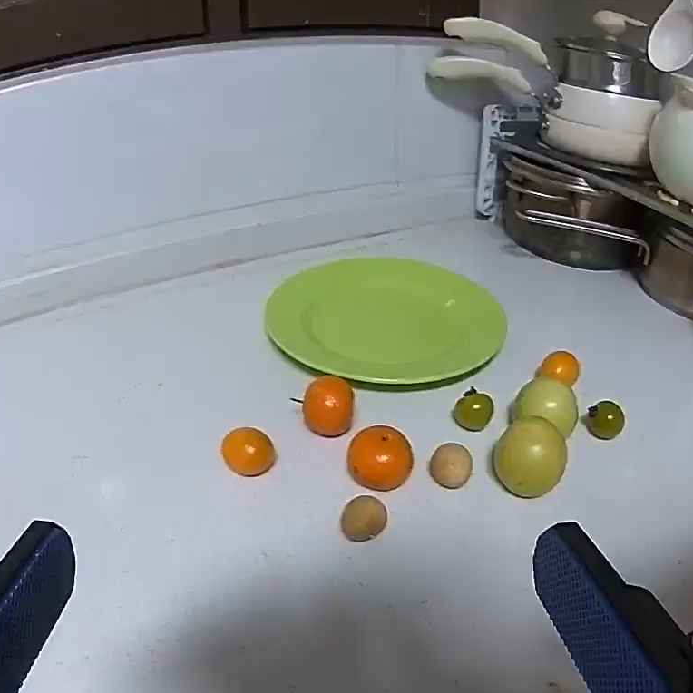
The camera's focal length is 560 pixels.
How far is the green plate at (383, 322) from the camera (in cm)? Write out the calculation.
True size ≈ 22.3 cm
Edges: (265, 321), (505, 321)
Size in the image = 505 − 265 = 240 px
Depth = focal length × true size ÷ size in the image = 560 × 22.3 ÷ 240 = 52.0 cm
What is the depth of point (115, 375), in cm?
47.5
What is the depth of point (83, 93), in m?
0.491
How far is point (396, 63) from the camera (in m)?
0.613
